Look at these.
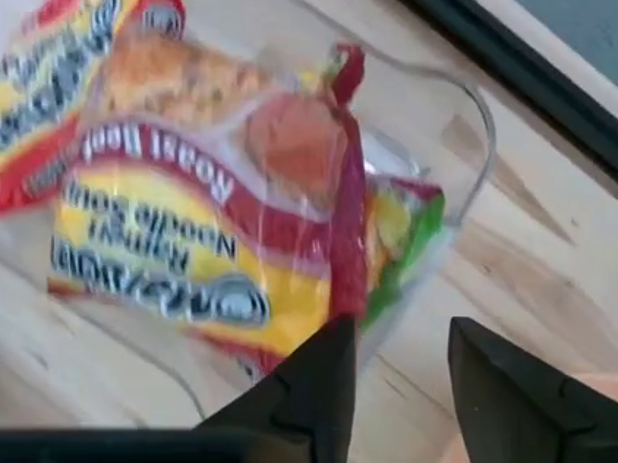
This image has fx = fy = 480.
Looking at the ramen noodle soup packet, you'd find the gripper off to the right in this shot.
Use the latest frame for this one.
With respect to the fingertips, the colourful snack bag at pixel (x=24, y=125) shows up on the left side of the frame.
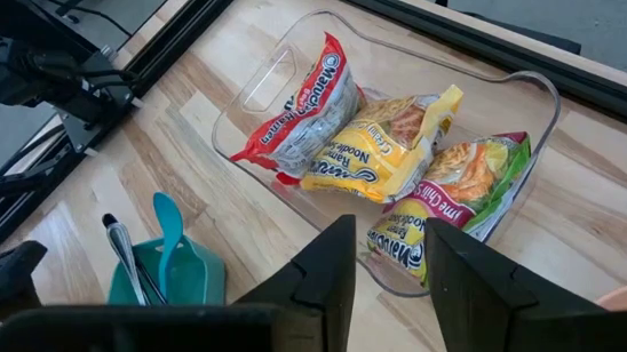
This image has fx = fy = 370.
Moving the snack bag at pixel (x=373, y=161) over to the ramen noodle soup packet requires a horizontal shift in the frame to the right.
